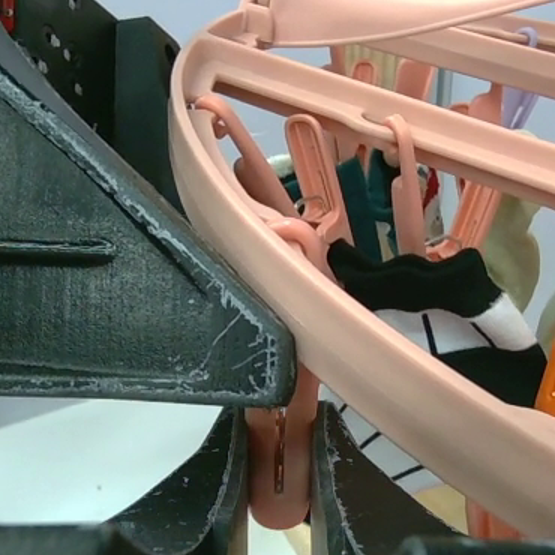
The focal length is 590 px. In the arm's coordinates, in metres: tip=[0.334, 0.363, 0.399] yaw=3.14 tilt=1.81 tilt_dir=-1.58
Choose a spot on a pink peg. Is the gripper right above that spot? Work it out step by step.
Pink peg: at (278, 470)
Where the gripper would land: (285, 417)
Gap right in the image ≈ -0.001 m
Gap up in the image ≈ -0.024 m
Image right, in the arm's axes = (cos(yaw), sin(yaw)) = (cos(3.14), sin(3.14)) = (-1.000, 0.002)
Image up, in the arm's axes = (-sin(yaw), cos(yaw)) = (-0.002, -1.000)
Move = gap right × image right + gap up × image up = -0.001 × (-1.000, 0.002) + (-0.024) × (-0.002, -1.000) = (0.001, 0.024) m
Target = tip + move = (0.334, 0.363) + (0.001, 0.024) = (0.335, 0.387) m
Distance to move = √(0.001² + 0.024²) = 0.024 m
Lined up (within 0.02 m)? 0.024 ≥ 0.02, so no
